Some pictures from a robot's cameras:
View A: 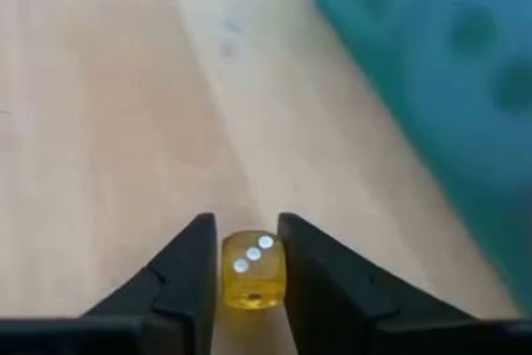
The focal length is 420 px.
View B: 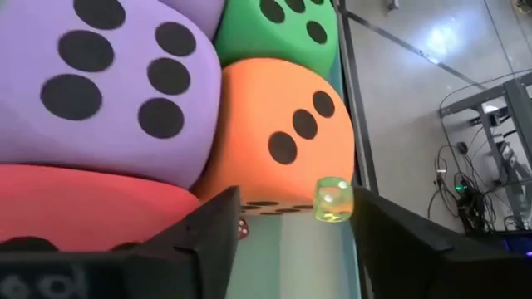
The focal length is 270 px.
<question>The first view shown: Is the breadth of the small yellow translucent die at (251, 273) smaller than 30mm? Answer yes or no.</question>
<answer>Yes.</answer>
